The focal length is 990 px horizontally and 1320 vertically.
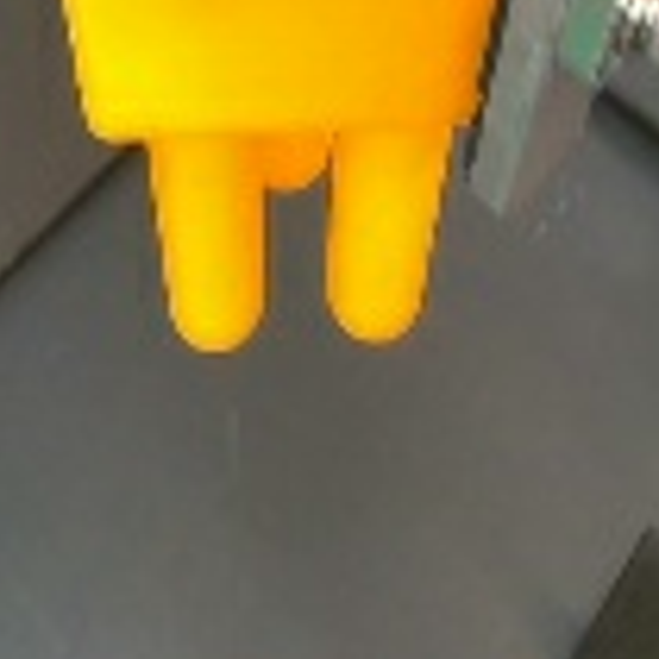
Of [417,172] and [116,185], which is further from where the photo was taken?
[116,185]

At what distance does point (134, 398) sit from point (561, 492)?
144 mm

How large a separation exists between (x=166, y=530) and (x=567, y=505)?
0.428 ft

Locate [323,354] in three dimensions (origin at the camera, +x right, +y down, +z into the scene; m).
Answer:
(-0.003, 0.006, 0.349)

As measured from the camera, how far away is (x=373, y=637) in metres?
0.32

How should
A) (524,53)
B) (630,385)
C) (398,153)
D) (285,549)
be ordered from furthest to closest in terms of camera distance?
(630,385) > (285,549) > (398,153) > (524,53)

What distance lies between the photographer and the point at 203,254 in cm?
17.1

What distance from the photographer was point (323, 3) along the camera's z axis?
12.4cm

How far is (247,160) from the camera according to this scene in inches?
6.29

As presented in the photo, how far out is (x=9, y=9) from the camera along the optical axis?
0.33 metres

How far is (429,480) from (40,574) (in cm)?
12.8

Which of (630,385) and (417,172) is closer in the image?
(417,172)

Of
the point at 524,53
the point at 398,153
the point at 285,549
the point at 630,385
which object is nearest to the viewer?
the point at 524,53

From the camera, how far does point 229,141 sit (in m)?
0.15

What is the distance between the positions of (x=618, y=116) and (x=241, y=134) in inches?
10.65

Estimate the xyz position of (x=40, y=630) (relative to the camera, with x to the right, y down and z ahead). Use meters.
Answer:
(-0.090, 0.070, 0.311)

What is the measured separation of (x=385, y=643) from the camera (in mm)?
315

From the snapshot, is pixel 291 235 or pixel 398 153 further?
pixel 291 235

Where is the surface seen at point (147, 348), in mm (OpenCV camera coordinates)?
(-64, 5, 347)

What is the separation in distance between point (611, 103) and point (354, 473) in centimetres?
15.6

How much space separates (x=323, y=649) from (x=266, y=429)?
57 mm

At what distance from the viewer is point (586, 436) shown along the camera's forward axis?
1.121ft

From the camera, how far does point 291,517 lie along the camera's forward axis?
32.7 cm
